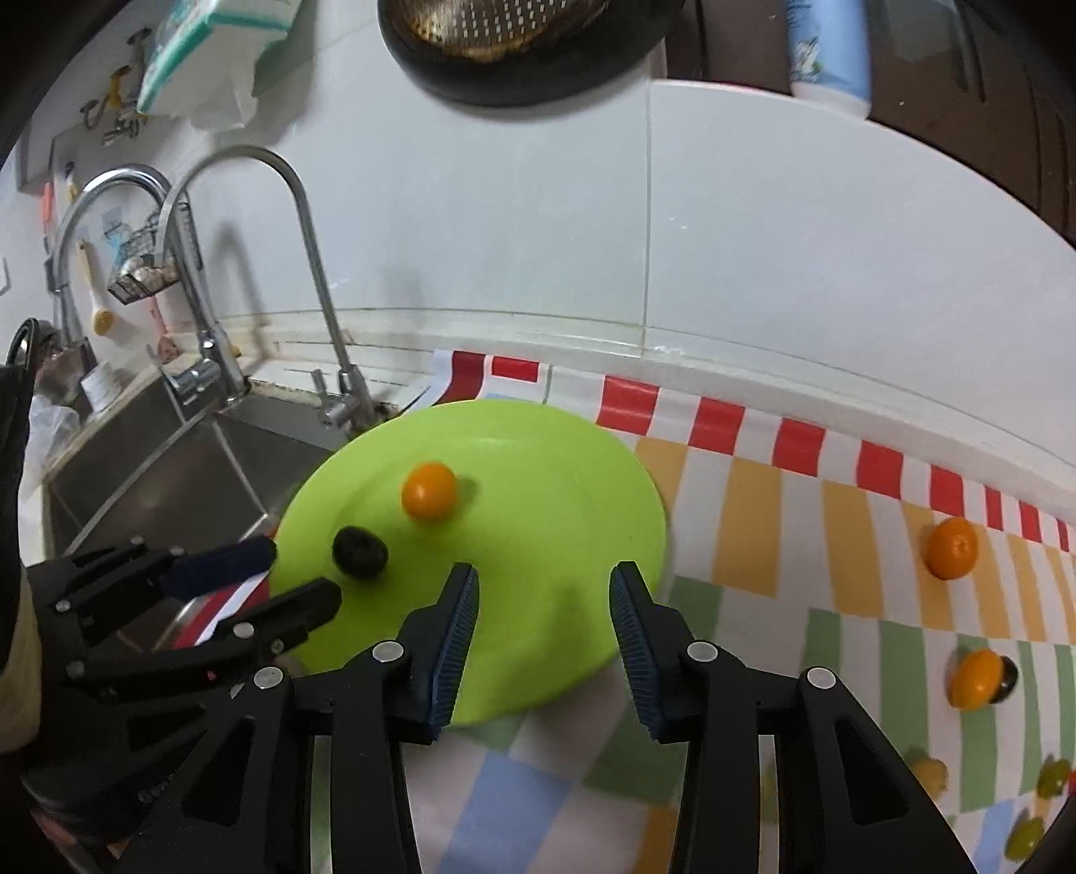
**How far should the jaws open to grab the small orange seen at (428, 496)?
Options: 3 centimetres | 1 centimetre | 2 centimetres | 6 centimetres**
3 centimetres

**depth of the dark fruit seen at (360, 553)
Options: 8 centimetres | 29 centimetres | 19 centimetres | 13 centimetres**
19 centimetres

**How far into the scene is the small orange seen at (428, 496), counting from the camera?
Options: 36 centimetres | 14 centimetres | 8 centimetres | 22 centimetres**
22 centimetres

